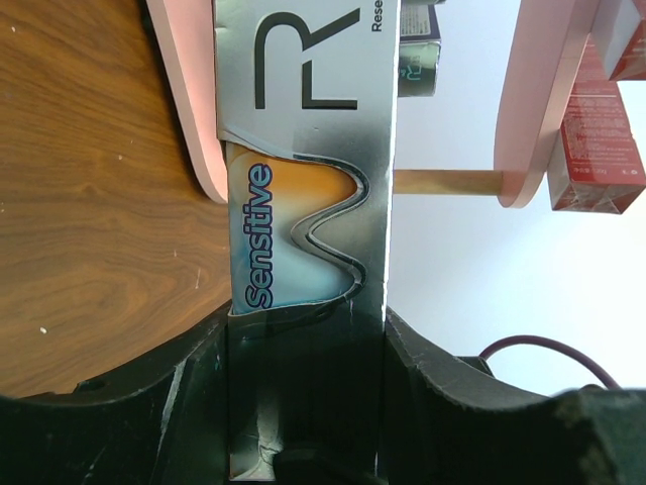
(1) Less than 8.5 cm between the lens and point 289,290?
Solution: no
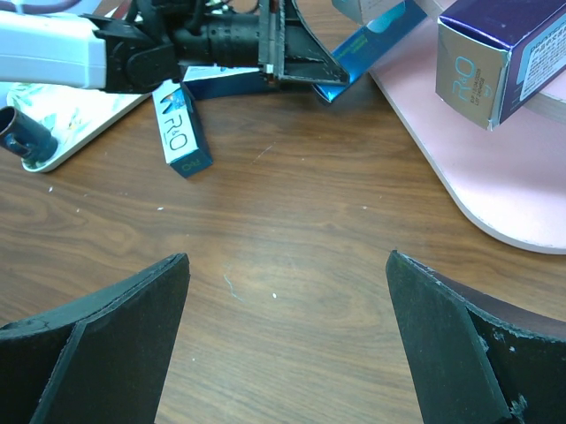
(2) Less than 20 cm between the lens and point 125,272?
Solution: no
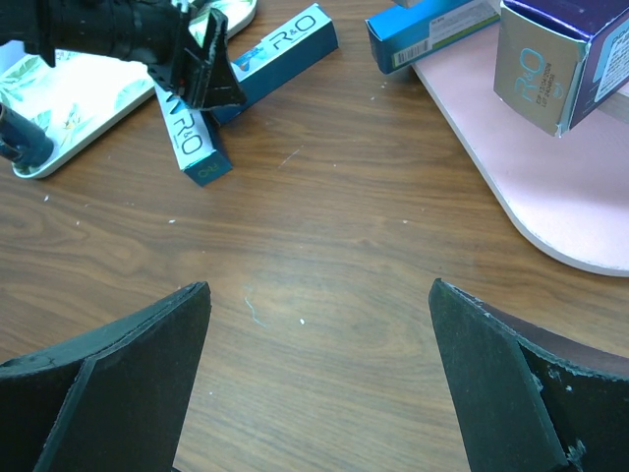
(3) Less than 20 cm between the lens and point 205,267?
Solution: no
